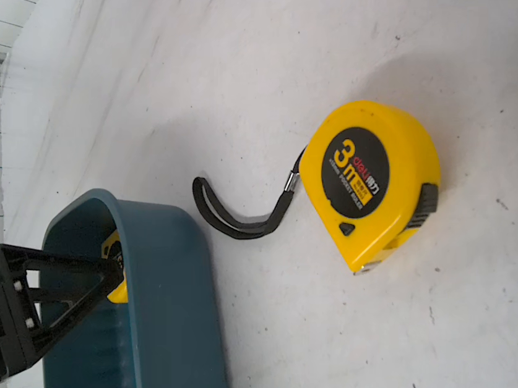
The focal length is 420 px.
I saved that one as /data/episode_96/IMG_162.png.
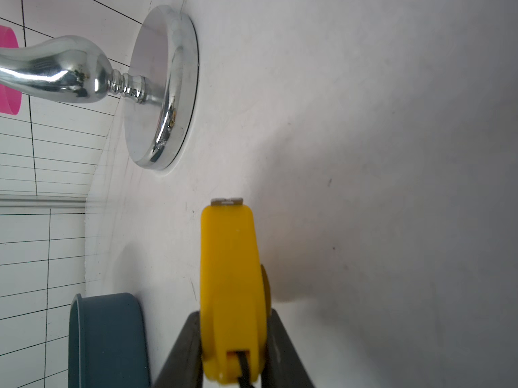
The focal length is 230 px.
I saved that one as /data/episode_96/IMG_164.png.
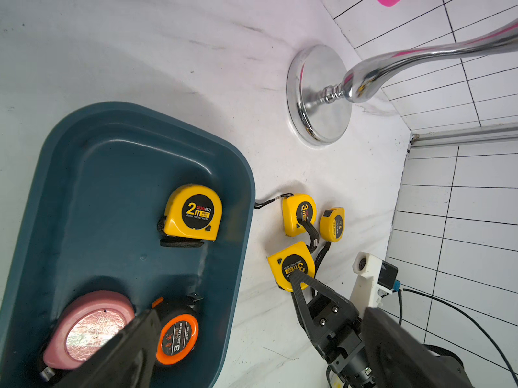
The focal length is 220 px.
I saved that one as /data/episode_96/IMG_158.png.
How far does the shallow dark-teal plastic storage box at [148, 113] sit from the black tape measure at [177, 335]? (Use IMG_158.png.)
Approx. 0.195 m.

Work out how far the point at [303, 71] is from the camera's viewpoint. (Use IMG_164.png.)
Approx. 0.112 m.

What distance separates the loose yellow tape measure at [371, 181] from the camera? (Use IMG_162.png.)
Approx. 0.162 m.

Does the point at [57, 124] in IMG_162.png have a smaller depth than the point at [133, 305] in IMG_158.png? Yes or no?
No.

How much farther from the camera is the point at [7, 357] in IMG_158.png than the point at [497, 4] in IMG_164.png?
0.060 m.

